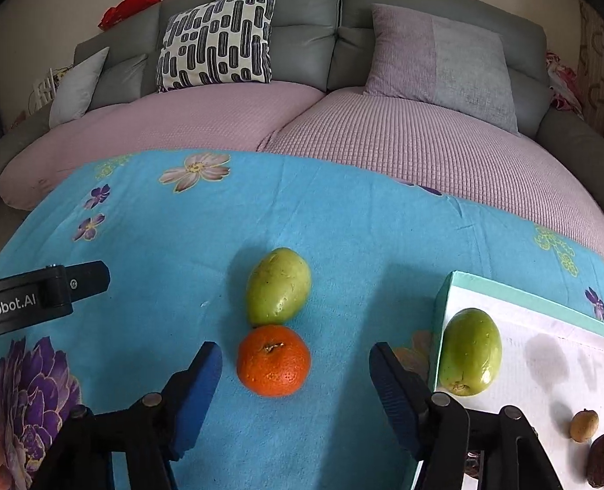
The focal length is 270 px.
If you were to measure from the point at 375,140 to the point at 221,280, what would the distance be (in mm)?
292

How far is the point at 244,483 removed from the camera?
9.0cm

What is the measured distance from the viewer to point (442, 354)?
116 millimetres

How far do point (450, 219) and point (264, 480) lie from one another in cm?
25.1

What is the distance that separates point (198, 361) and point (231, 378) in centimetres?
5.4

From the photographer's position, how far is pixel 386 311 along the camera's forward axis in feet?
0.537

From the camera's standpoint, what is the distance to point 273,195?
244 millimetres

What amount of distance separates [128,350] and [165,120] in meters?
0.486

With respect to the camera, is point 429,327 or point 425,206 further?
point 425,206

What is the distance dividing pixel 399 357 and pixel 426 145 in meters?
0.322

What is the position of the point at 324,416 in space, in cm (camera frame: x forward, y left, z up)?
(11.8, -1.2, -8.8)

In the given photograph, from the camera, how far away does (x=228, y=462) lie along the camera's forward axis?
0.320 feet

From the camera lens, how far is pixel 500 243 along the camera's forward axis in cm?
20.8

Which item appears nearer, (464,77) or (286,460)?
(286,460)

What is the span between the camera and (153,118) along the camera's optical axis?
1.564 ft

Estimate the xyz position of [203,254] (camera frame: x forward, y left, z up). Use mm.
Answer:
(196, 75, -6)

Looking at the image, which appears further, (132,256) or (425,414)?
(132,256)

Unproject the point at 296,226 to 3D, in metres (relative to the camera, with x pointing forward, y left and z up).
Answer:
(0.217, 0.004, 0.015)

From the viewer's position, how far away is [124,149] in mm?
405

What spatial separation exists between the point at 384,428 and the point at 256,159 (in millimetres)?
282

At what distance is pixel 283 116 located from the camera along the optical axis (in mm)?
521

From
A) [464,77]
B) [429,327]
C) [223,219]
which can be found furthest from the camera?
[464,77]

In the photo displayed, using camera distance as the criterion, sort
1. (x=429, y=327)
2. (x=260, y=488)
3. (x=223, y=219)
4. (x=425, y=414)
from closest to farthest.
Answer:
(x=425, y=414) < (x=260, y=488) < (x=429, y=327) < (x=223, y=219)
